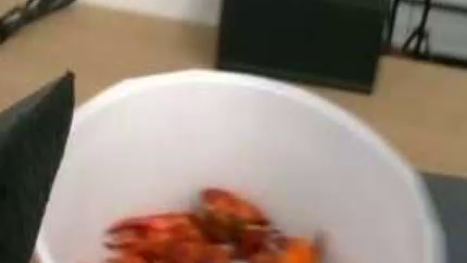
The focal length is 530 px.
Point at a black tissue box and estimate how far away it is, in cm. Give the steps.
Position in the image: (308, 30)
Opposite edges: (222, 4), (384, 31)
Apparent size = sqrt((384 - 222)^2 + (31 - 4)^2) = 164 px
Physical size ≈ 19.5 cm
Depth = focal length * physical size / apparent size = 530 * 19.5 / 164 = 63.0 cm
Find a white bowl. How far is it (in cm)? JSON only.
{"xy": [156, 139], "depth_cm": 39.4}
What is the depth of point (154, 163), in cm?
39.3
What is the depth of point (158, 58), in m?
0.656
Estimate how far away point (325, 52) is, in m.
0.642
